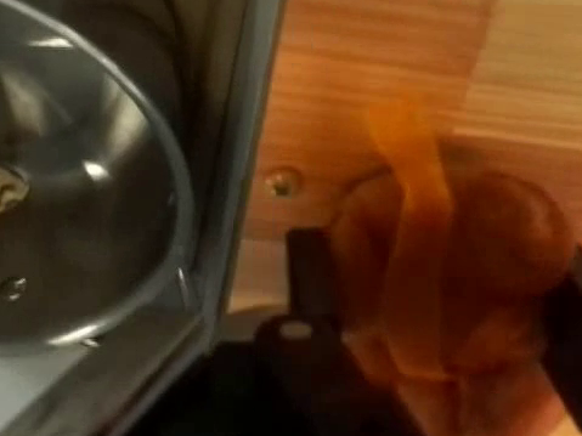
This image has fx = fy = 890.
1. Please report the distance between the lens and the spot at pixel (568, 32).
14.3 cm
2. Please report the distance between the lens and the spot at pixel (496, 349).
14.9 cm
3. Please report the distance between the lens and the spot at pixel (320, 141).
15.7 cm
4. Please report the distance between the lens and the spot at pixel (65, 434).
10.2 cm
